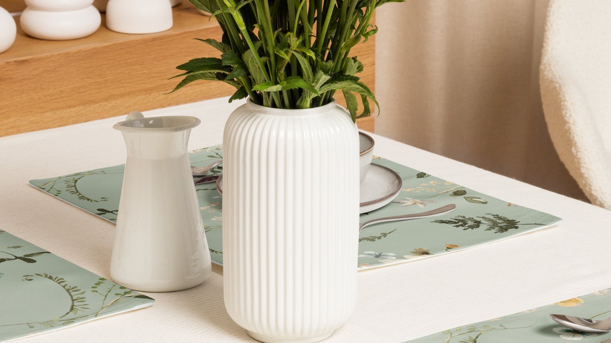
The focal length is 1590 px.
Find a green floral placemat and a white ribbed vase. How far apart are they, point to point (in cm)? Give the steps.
Green floral placemat: at (375, 239), depth ≈ 178.6 cm
White ribbed vase: at (290, 221), depth ≈ 147.7 cm
Offset in the image plane ≈ 10.0 cm
Depth offset = 178.6 - 147.7 = 30.9 cm
Straight-line distance = √(offset in the image plane² + depth offset²) = √(10.0² + 30.9²) = 32.5 cm
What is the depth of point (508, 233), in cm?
179.9
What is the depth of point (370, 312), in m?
1.606
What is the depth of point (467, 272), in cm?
170.5
